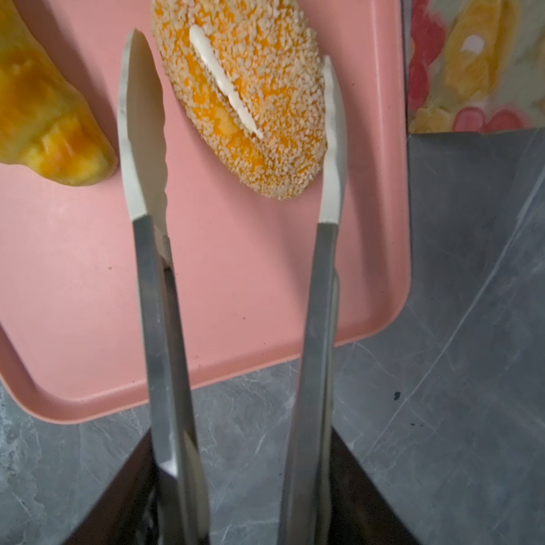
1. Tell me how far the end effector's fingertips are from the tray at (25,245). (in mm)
around 161 mm
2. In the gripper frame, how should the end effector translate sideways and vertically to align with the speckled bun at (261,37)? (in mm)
right 10 mm; up 107 mm
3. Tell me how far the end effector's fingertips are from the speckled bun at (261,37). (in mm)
around 131 mm
